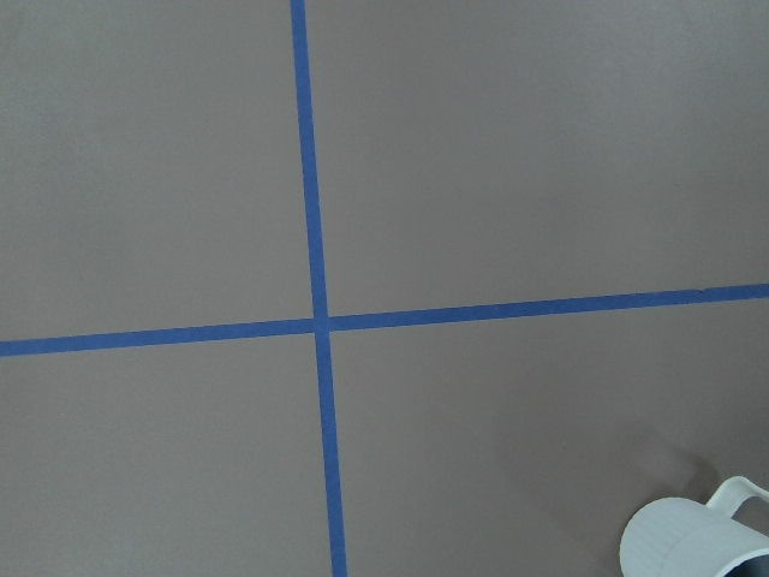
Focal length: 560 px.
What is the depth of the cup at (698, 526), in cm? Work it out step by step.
True size: about 7.5 cm
Edge pixels: (626, 526), (746, 526)
Apparent size = 746 - 626 = 120 px
Distance = focal length * true size / apparent size = 560 * 7.5 / 120 = 35.0 cm
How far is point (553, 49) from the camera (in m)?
0.40
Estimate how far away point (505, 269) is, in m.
0.39
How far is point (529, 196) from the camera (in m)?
0.39
